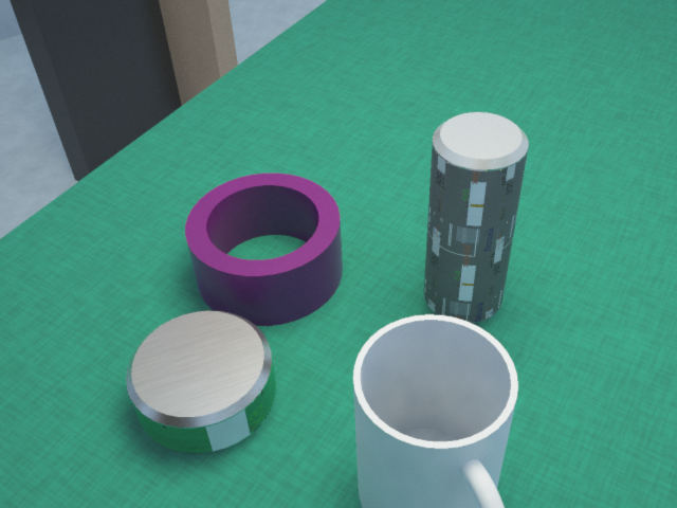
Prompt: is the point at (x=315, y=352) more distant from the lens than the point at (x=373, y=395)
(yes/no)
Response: Yes

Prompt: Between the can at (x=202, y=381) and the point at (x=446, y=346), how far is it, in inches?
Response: 6 inches

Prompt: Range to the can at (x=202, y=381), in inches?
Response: 17 inches

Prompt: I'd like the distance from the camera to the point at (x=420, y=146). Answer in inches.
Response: 25 inches

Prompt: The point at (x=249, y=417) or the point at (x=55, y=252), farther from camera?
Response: The point at (x=55, y=252)

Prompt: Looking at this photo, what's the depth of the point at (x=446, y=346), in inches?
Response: 15 inches

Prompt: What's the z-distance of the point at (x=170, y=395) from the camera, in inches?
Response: 16 inches

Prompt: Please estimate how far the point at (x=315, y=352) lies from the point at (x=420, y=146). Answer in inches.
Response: 9 inches

